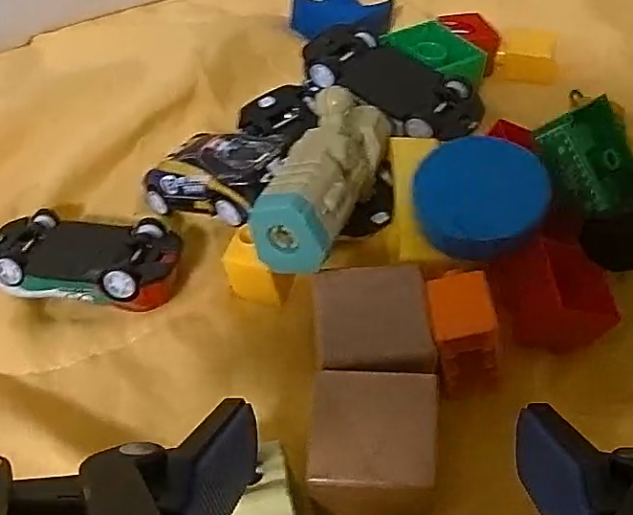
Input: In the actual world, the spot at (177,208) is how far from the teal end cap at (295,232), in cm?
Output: 6 centimetres
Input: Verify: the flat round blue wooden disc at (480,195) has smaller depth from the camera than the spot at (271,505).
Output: no
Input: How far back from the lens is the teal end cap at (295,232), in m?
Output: 0.18 metres
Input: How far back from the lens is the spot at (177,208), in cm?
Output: 23 centimetres
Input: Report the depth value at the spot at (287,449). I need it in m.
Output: 0.18 metres
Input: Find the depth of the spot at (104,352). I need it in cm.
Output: 20 centimetres
